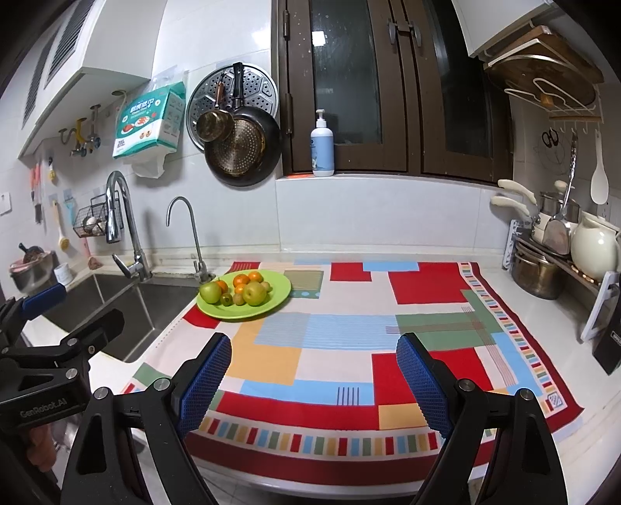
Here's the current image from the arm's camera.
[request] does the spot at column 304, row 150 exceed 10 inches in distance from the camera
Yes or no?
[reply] Yes.
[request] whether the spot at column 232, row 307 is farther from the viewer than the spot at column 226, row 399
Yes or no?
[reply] Yes.
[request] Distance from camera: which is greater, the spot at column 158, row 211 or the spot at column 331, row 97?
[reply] The spot at column 158, row 211.
